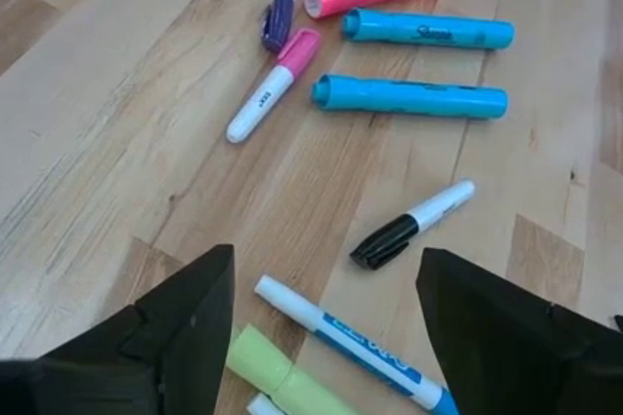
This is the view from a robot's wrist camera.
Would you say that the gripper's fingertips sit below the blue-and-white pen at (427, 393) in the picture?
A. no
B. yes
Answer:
A.
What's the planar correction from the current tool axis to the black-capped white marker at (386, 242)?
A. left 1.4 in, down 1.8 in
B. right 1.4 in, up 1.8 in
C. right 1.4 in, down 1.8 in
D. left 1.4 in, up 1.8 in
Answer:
C.
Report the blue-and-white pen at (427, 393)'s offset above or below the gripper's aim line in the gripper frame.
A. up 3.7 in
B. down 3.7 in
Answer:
B.
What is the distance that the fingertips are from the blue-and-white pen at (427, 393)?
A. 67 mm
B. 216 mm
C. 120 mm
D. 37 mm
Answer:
C.
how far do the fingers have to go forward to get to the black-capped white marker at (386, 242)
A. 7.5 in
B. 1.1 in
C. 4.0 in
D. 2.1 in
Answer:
C.
